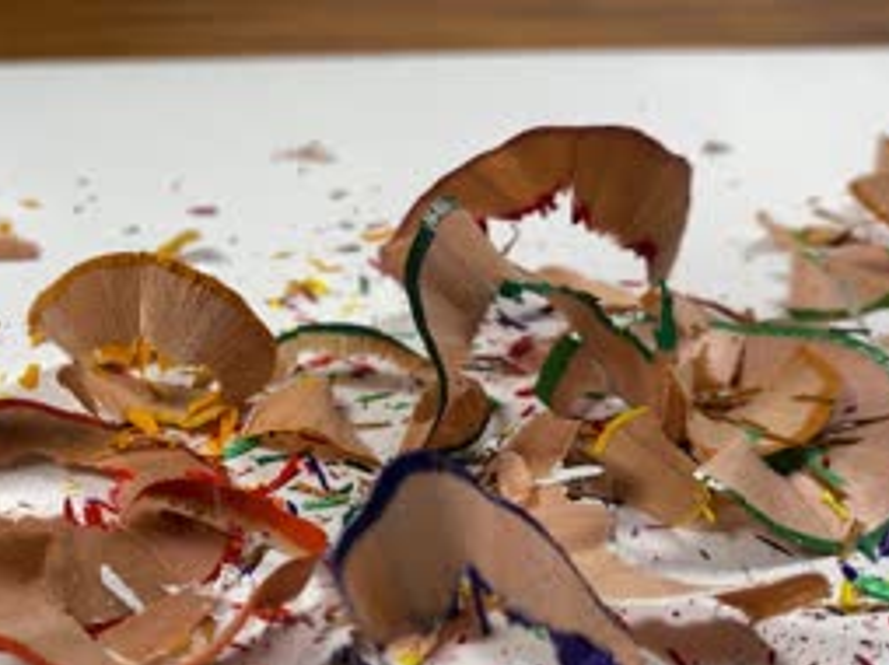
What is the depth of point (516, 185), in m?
0.119
